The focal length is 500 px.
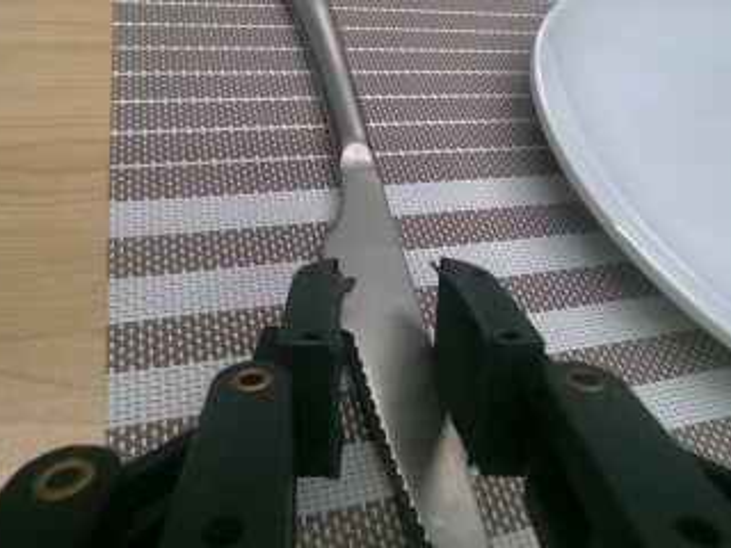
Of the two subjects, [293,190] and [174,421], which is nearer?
[174,421]

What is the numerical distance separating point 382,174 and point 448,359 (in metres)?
0.070

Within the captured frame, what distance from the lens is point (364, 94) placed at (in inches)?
6.35

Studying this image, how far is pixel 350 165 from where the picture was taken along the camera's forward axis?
0.450ft

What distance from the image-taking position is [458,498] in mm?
97

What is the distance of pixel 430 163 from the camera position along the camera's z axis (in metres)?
0.149

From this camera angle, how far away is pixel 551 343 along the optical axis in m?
0.124

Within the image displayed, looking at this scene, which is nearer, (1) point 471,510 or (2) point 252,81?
(1) point 471,510

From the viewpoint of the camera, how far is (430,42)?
18.5 centimetres

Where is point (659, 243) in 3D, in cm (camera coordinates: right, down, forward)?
(7.3, -0.8, 12.6)

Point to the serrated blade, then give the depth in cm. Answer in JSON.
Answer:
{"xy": [391, 332], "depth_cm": 10.0}

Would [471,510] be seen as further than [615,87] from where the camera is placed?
No

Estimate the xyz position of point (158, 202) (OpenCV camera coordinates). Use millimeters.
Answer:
(-52, -18, 122)

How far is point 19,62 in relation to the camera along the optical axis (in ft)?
0.452

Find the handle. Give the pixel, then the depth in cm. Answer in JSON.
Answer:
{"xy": [330, 58], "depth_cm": 15.8}

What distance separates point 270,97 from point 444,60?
68 millimetres

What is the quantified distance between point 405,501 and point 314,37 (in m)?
0.143

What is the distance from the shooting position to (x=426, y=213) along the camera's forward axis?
13.8 cm
